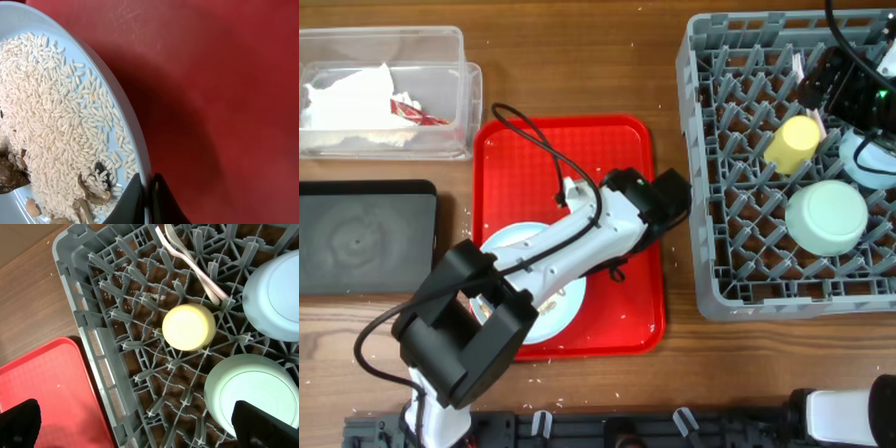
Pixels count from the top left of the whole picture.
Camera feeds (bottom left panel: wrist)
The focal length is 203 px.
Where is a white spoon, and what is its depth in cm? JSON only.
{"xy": [189, 258], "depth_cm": 29.6}
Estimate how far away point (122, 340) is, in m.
0.39
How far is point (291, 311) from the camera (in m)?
0.23
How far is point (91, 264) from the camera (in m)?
0.41
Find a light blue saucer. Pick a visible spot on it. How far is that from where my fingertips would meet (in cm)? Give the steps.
Where the fingertips would meet: at (135, 409), depth: about 9.5 cm
Light blue saucer: at (294, 292), depth: about 23.2 cm
Forward = object depth - fingertip depth = 23.2 - 9.5 = 13.7 cm
Right of the fingertips: about 18.4 cm
Down from the fingertips: about -8.4 cm
Distance = sqrt(forward^2 + right^2 + down^2) = sqrt(13.7^2 + 18.4^2 + (-8.4)^2) = 24.4 cm
